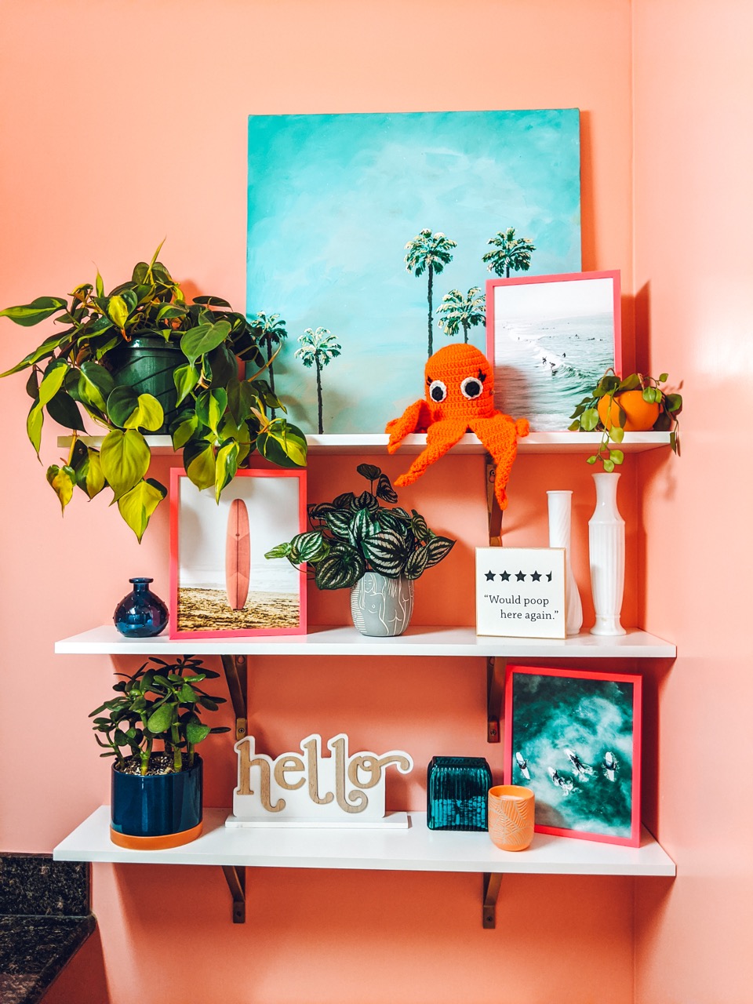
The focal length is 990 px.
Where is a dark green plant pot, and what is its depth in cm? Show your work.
Location: (150, 370)
Opposite edges: (133, 337), (174, 419)
Size in pixels = √((174 - 133)² + (419 - 337)²) = 92 px
True size ≈ 13.5 cm
Distance from the camera = focal length · true size / size in pixels = 990 · 13.5 / 92 = 145.3 cm
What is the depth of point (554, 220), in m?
1.612
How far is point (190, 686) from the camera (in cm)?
152.7
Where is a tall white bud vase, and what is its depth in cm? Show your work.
Location: (606, 555)
Opposite edges: (605, 475), (609, 634)
Size in pixels = √((609 - 605)² + (634 - 475)²) = 159 px
True size ≈ 24.6 cm
Distance from the camera = focal length · true size / size in pixels = 990 · 24.6 / 159 = 153.2 cm
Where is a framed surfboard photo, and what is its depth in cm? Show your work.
Location: (236, 556)
Opposite edges: (224, 637), (246, 472)
Size in pixels = √((246 - 224)² + (637 - 472)²) = 166 px
True size ≈ 26.0 cm
Distance from the camera = focal length · true size / size in pixels = 990 · 26.0 / 166 = 155.1 cm
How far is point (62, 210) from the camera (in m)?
1.677
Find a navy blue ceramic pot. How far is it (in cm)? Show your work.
Location: (157, 809)
Opposite edges: (111, 822), (201, 793)
Size in pixels = √((201 - 111)² + (822 - 793)²) = 95 px
True size ≈ 14.3 cm
Distance from the camera = focal length · true size / size in pixels = 990 · 14.3 / 95 = 149.0 cm
